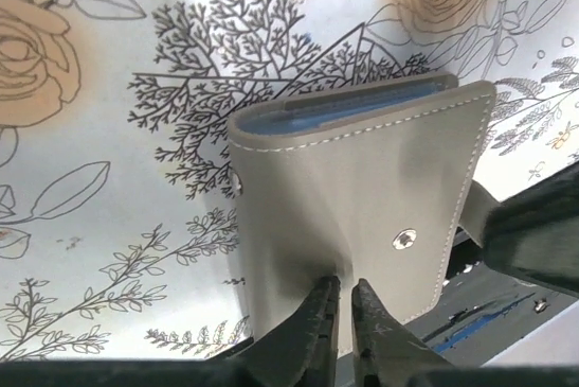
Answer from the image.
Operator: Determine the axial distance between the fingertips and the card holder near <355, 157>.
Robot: 0.8 cm
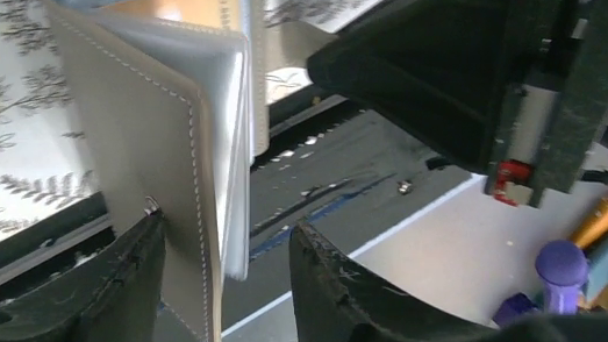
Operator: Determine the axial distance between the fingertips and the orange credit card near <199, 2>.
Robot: 7.5 cm
